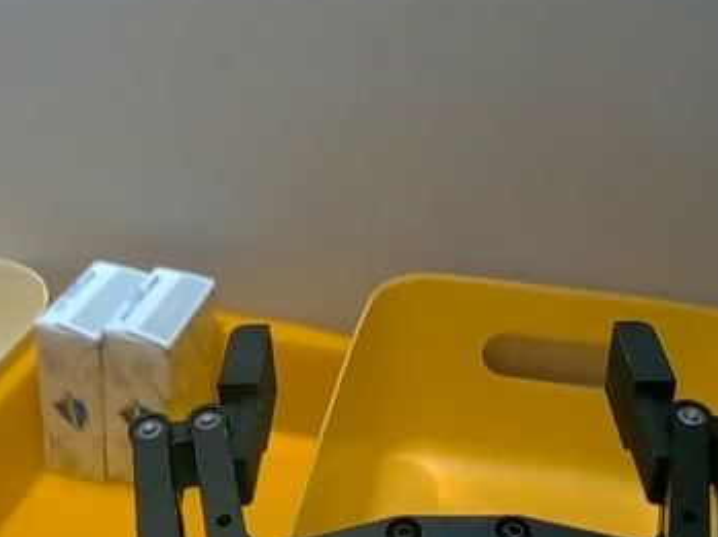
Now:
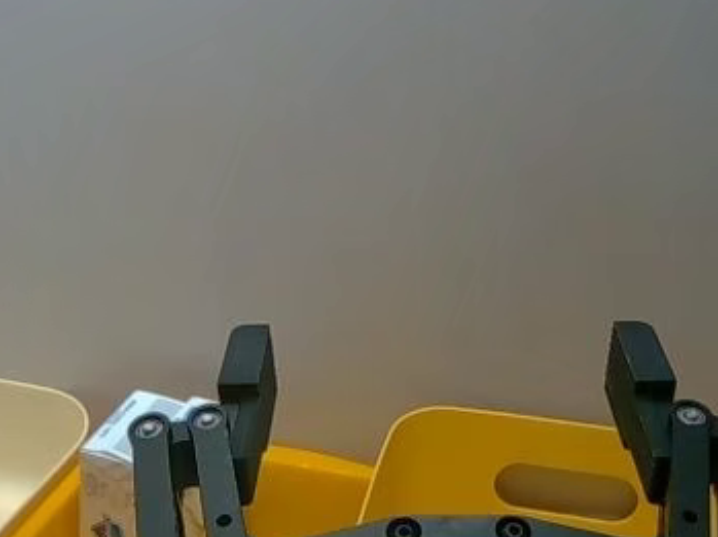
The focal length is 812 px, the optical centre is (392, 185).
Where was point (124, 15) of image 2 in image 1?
out of view
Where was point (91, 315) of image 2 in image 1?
[44, 183]
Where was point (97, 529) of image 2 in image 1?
[59, 405]
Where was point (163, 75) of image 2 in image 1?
out of view
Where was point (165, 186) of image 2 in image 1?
[114, 36]
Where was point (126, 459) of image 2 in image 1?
[83, 333]
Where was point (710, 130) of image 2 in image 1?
out of view
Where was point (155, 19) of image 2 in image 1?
out of view
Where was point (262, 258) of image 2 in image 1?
[225, 116]
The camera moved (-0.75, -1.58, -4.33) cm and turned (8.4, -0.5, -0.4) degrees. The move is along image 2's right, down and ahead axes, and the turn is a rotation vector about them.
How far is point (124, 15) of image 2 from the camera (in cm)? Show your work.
Same point in image 1: out of view, so can't triangulate
Depth: about 43.6 cm
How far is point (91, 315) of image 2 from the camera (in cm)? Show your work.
Same point in image 1: (44, 183)
Lens distortion: small
Corrected for the turn = (44, 183) rotated by (-8.4, 0.5, 0.4) degrees = (48, 300)
Disparity in x = 48 - 91 = -43 px
Pixels from centre = 48 - 392 = -344 px
Depth = (focal length * move right - pixels from centre * move ahead) / disparity = (812 * (-0.75) - (-344) * (-4.33)) / (-43) = (-609 - 1489.52) / (-43) = -2098.52 / (-43) = 48.8 cm
